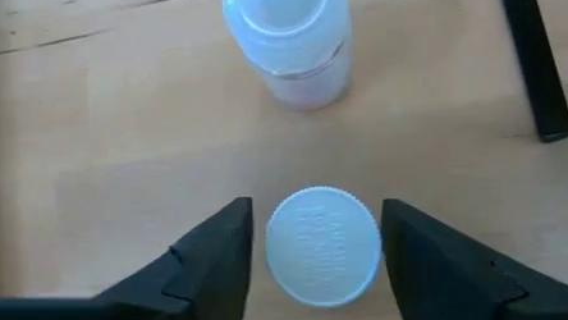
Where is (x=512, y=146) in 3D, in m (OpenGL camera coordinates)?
(0.084, 0.005, -0.151)

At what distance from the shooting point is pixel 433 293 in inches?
3.09

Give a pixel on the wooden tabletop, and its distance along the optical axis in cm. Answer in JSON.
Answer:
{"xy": [106, 182], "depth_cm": 17.7}

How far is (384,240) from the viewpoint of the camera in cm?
10.3

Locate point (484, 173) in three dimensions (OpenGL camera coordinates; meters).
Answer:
(0.074, -0.005, -0.151)

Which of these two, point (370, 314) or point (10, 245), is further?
point (10, 245)

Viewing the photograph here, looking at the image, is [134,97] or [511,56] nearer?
[511,56]

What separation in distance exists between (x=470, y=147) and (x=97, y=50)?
163 mm

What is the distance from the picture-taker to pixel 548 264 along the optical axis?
0.474ft

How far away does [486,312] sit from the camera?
0.062 meters

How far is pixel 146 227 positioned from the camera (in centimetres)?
17.2

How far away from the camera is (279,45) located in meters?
0.111

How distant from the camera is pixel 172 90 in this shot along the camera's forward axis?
17.7 cm

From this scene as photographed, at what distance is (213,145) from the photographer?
0.171m

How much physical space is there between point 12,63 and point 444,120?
0.194 m

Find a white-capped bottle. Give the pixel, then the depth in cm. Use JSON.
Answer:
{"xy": [321, 245], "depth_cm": 9.4}

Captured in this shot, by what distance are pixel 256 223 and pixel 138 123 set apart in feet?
0.220

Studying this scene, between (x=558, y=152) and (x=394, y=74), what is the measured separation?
65 millimetres
